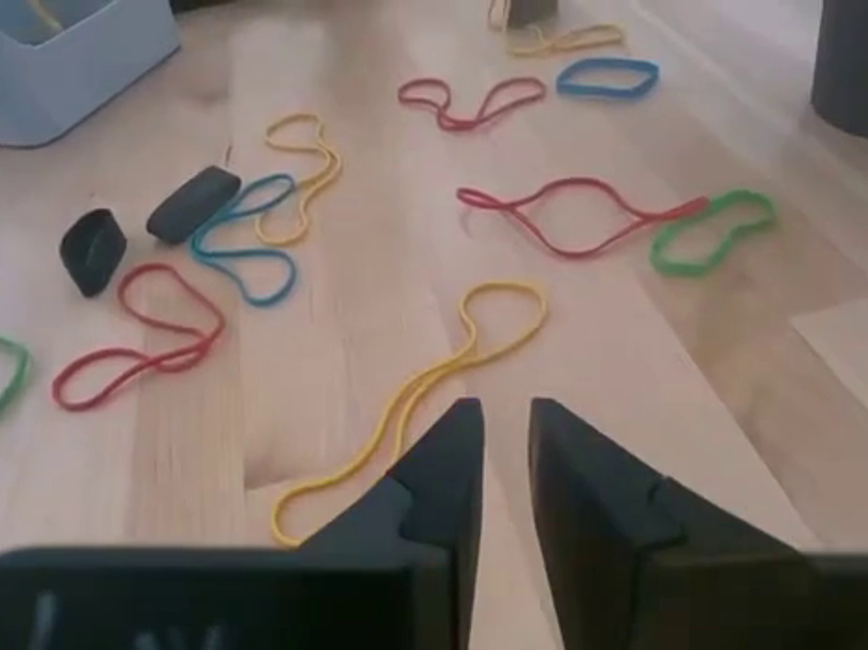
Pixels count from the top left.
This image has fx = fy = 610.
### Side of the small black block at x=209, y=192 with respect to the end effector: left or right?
Left

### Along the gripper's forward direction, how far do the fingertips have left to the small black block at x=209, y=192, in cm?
25.7 cm

